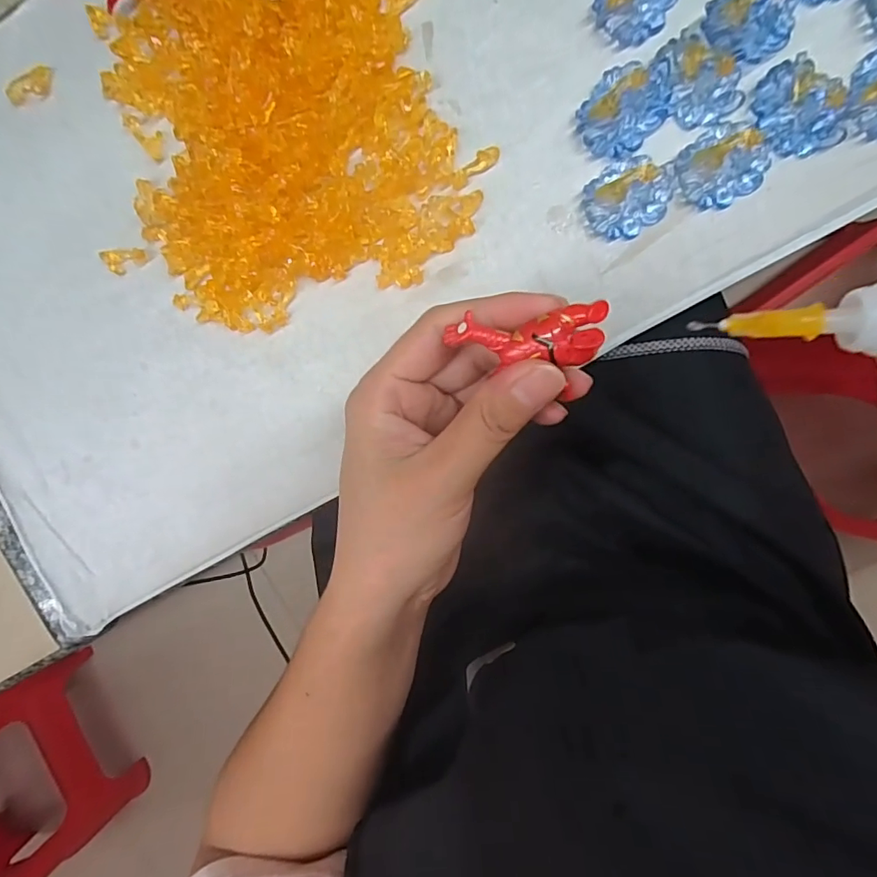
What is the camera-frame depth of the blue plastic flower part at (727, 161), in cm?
20.6
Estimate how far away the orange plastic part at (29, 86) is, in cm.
23.3
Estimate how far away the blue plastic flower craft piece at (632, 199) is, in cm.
21.0
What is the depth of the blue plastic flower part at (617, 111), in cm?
20.4
